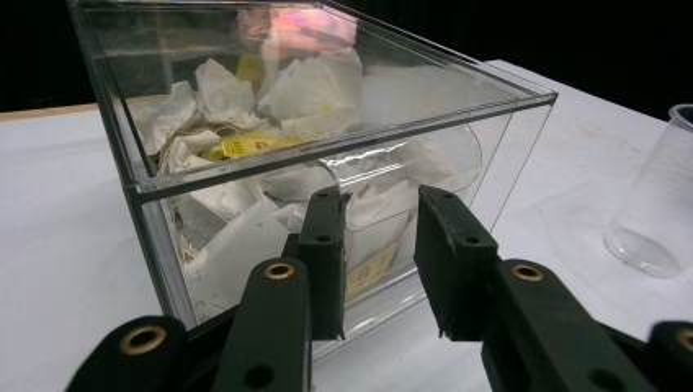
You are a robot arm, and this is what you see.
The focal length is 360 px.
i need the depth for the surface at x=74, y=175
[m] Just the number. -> 0.240
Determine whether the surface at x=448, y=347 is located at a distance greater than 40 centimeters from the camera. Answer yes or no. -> No.
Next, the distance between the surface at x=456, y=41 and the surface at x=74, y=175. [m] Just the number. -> 1.475
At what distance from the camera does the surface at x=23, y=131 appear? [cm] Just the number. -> 27.5
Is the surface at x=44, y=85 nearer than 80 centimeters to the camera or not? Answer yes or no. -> No.
